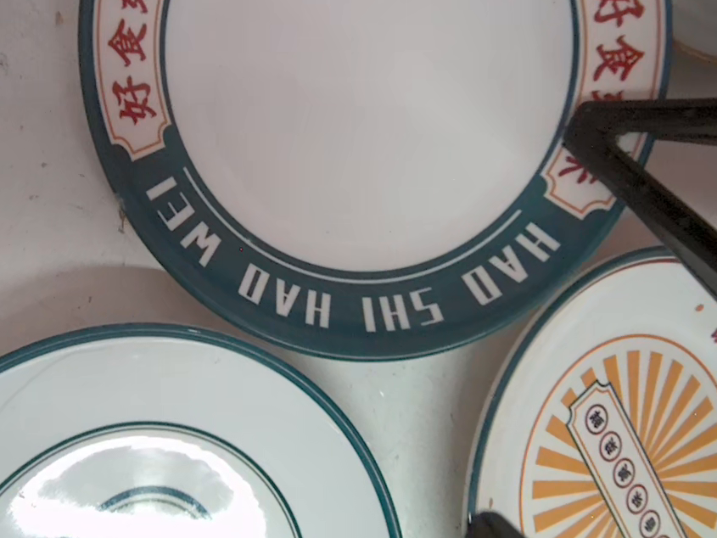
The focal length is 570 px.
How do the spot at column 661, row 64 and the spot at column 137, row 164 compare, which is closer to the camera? The spot at column 137, row 164
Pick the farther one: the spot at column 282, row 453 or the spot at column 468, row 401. The spot at column 468, row 401
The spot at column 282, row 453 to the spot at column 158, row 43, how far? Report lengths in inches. 5.6 in
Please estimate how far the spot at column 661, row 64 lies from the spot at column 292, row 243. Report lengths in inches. 5.6 in
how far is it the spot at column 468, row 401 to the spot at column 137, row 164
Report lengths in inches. 6.5 in
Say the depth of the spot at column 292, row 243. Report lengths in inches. 8.2 in
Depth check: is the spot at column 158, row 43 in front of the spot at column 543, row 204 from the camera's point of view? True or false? True
